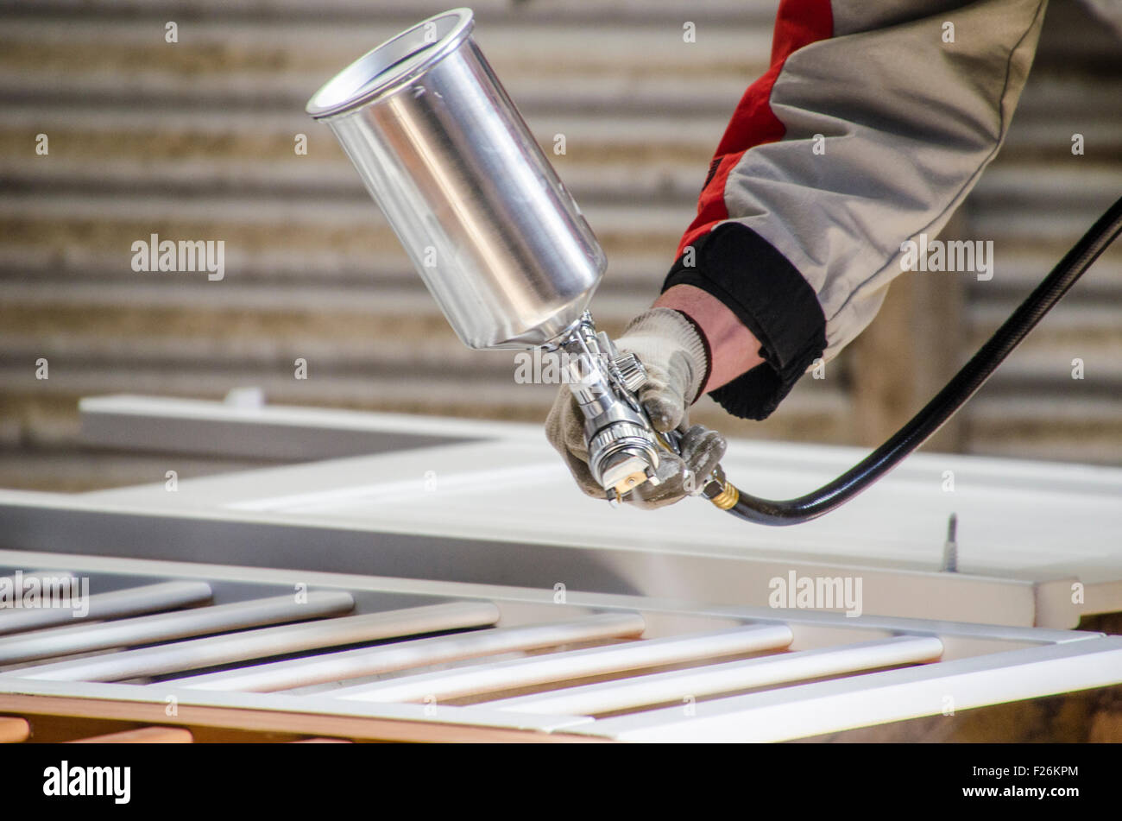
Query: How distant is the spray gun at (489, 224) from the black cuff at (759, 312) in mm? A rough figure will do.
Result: 208 millimetres
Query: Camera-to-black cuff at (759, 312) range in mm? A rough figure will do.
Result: 1240 millimetres
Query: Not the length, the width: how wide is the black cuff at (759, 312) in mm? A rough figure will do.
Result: 107 millimetres
